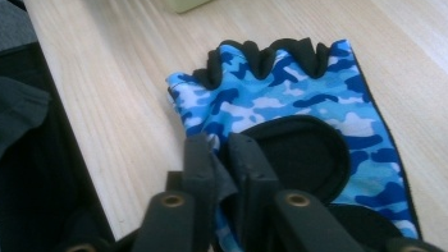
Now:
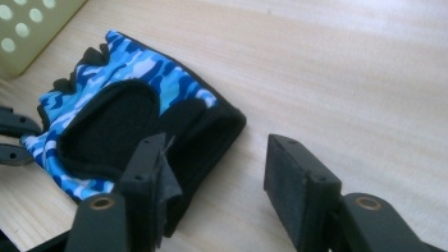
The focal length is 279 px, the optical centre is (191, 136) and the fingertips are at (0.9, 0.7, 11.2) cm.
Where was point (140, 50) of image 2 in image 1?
[362, 97]
